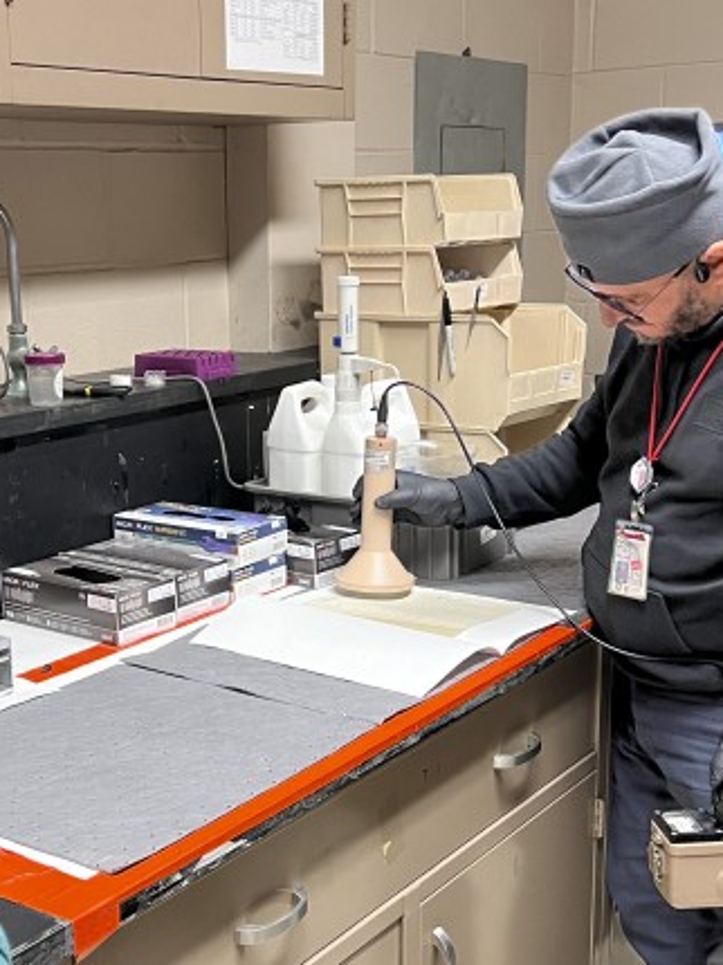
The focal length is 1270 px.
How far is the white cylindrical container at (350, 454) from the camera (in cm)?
212.9
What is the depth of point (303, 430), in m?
2.174
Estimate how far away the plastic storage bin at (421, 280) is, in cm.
236.9
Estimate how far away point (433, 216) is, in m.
2.348
